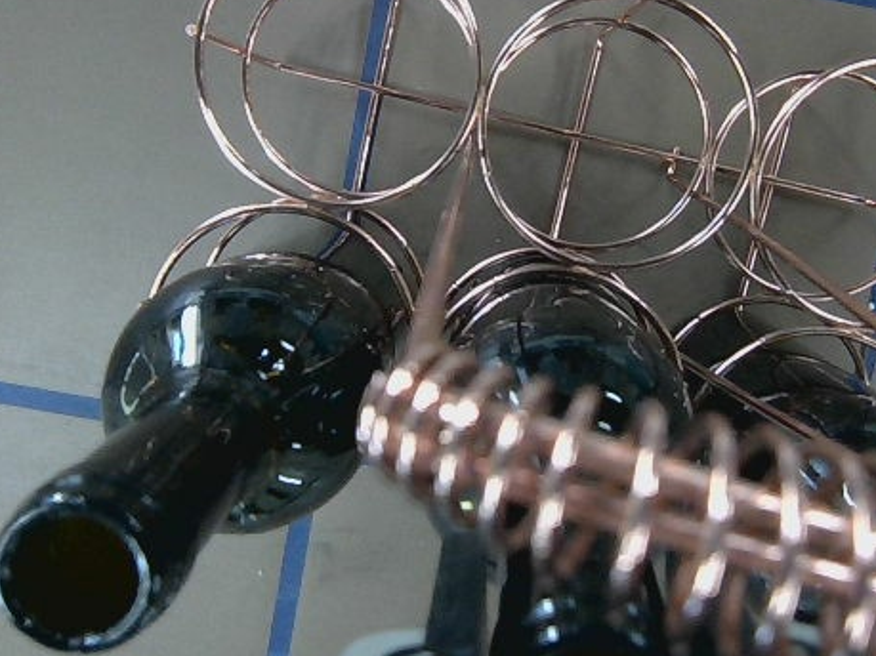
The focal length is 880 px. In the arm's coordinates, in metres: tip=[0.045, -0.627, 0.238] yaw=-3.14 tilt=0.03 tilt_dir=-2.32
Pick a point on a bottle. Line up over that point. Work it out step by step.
Bottle: at (241, 370)
Going straight down, the gripper lands at: (576, 586)
Offset right in the image: about -0.072 m
Offset up in the image: about 0.032 m
Image right, in the arm's axes = (cos(yaw), sin(yaw)) = (cos(-3.14), sin(-3.14)) = (-1.000, -0.002)
Image up, in the arm's axes = (-sin(yaw), cos(yaw)) = (0.002, -1.000)
Move = offset right * image right + offset up * image up = -0.072 * (-1.000, -0.002) + 0.032 * (0.002, -1.000) = (0.072, -0.032) m
New position = tip + move = (0.045, -0.627) + (0.072, -0.032) = (0.117, -0.659) m
Length of the move = sqrt(0.072^2 + (-0.032)^2) = 0.079 m
Lined up to begin with (within 0.02 m)? 0.079 >= 0.02, so no
